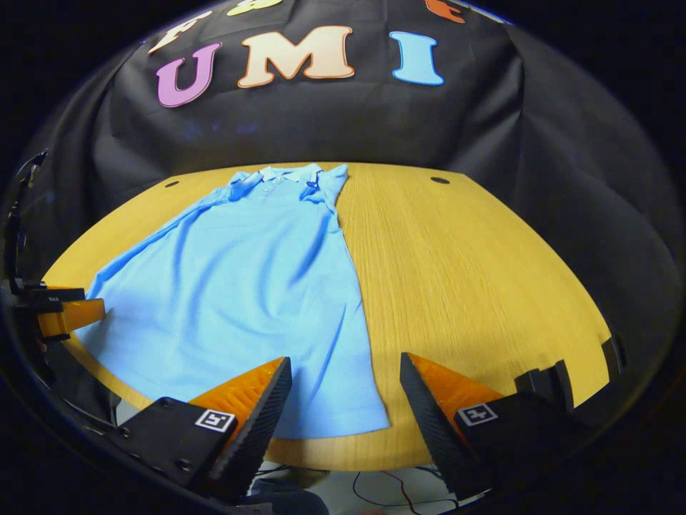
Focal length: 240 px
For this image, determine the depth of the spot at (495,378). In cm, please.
Close to 13.4cm.
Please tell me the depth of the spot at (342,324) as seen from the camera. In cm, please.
18.5cm or so.
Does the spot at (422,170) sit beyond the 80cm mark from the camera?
nope
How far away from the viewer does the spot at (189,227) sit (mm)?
Roughly 304mm from the viewpoint.
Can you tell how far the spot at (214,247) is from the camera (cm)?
The depth is 26.6cm.
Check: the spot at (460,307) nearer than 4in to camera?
nope
